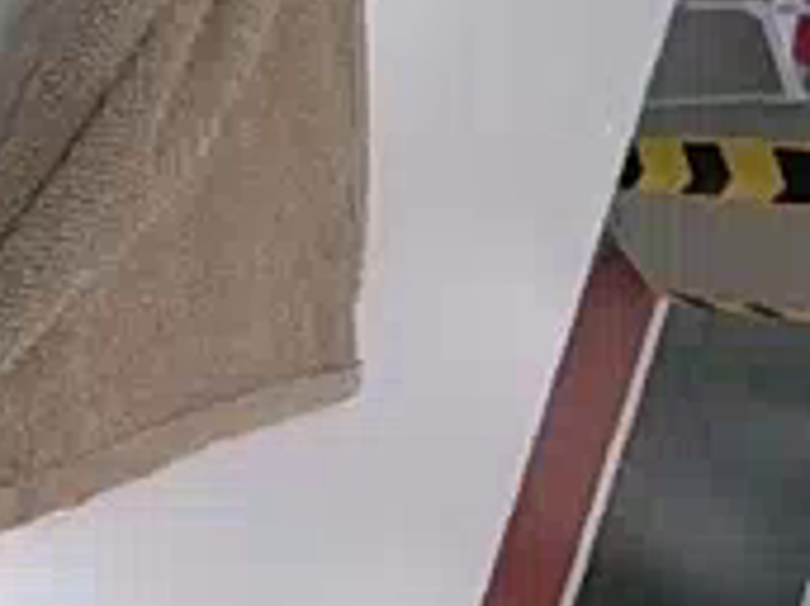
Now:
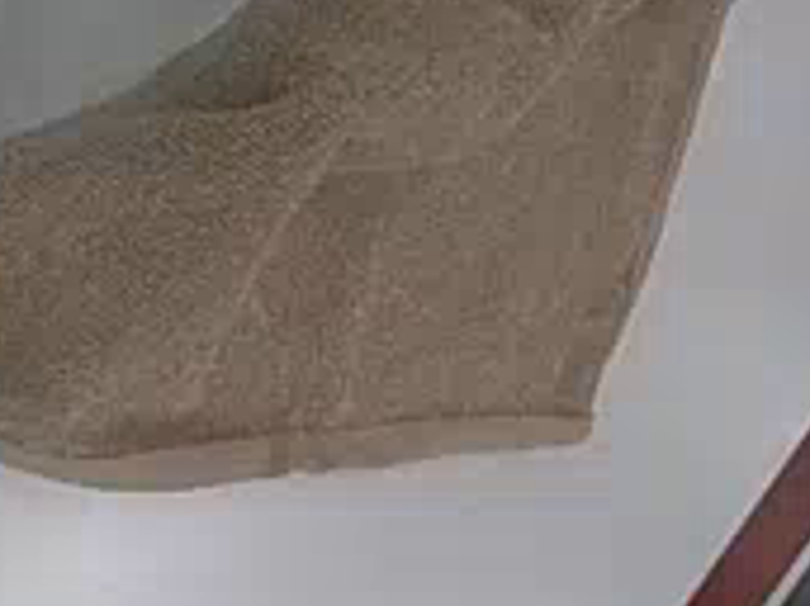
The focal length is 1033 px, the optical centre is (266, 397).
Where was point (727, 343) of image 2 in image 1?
[466, 269]
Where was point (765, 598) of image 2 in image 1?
[580, 529]
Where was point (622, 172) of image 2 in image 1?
[315, 110]
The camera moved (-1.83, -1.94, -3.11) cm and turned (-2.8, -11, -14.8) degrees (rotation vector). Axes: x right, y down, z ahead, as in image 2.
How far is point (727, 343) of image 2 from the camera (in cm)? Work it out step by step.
In image 1: (466, 269)
Lens distortion: small
Without the rotation = (466, 269) rotated by (2.8, 11, 14.8) degrees = (718, 294)
Parallax in y = 294 − 343 = -49 px
Pixels from centre = 294 − 397 = -103 px
Depth = (focal length × move down − pixels from centre × move ahead) / parallax = (1033 × (-1.94) − (-103) × (-3.11)) / (-49) = (-2004.02 − 320.33) / (-49) = -2324.35 / (-49) = 47.4 cm
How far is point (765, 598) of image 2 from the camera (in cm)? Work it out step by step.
In image 1: (580, 529)
Lens distortion: small
Without the rotation = (580, 529) rotated by (2.8, 11, 14.8) degrees = (765, 594)
Parallax in y = 594 − 598 = -4 px, too small to triangulate
Depth ≈ 282.8 cm
